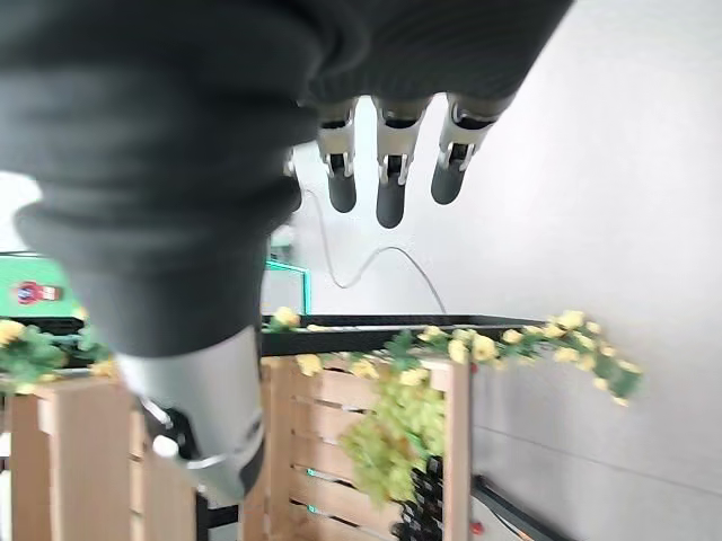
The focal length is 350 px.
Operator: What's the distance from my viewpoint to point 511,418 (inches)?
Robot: 33.7 in
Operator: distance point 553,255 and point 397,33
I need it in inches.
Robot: 33.7 in
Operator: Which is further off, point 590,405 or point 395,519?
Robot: point 590,405
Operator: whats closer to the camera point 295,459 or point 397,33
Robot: point 397,33
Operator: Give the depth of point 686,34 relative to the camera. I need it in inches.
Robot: 23.5 in
